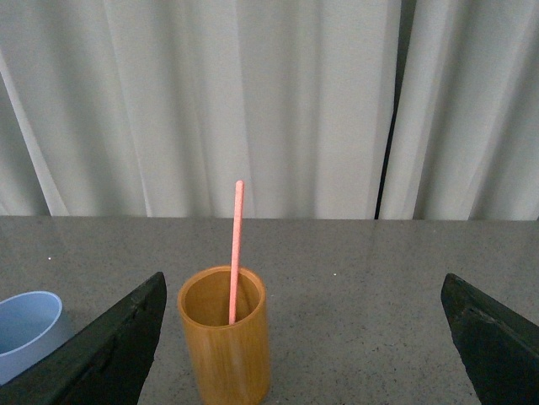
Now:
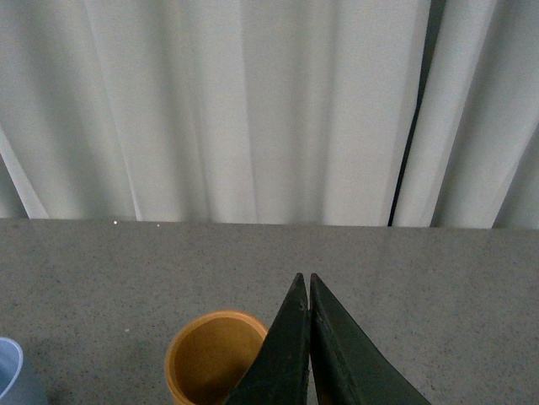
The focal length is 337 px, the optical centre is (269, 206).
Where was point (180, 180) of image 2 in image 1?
[187, 179]
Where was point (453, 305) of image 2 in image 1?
[428, 282]
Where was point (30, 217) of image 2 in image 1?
[52, 214]
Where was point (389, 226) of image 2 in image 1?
[375, 219]
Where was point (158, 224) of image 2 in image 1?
[167, 219]
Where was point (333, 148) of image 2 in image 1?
[321, 147]
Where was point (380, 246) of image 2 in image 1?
[365, 235]
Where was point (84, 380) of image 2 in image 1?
hidden
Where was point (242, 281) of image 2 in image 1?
[242, 264]
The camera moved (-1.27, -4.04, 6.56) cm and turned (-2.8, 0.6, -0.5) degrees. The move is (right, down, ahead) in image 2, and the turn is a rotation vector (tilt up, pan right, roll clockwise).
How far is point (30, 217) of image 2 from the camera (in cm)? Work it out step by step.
In image 1: (52, 214)
Lens distortion: small
Corrected for the turn = (52, 214) rotated by (2.8, -0.6, 0.5) degrees = (47, 196)
Shift in y = 196 - 217 = -21 px
Pixels from centre = 196 - 206 = -10 px
Depth = (focal length · move down - pixels from centre · move ahead) / shift = (337 · (-4.04) - (-10) · 6.56) / (-21) = (-1361.48 - (-65.6)) / (-21) = -1295.88 / (-21) = 61.7 cm
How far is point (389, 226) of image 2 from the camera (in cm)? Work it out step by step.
In image 1: (375, 219)
Lens distortion: small
Corrected for the turn = (375, 219) rotated by (2.8, -0.6, 0.5) degrees = (371, 203)
Shift in y = 203 - 226 = -23 px
Pixels from centre = 203 - 206 = -3 px
Depth = (focal length · move down - pixels from centre · move ahead) / shift = (337 · (-4.04) - (-3) · 6.56) / (-23) = (-1361.48 - (-19.68)) / (-23) = -1341.8 / (-23) = 58.3 cm
